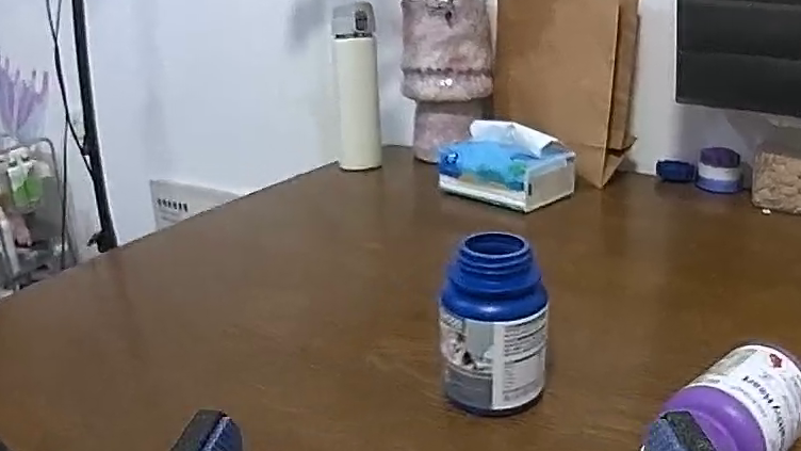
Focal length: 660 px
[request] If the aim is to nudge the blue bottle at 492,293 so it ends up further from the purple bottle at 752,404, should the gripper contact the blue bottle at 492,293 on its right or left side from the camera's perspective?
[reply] right
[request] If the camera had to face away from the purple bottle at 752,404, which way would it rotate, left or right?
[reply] left
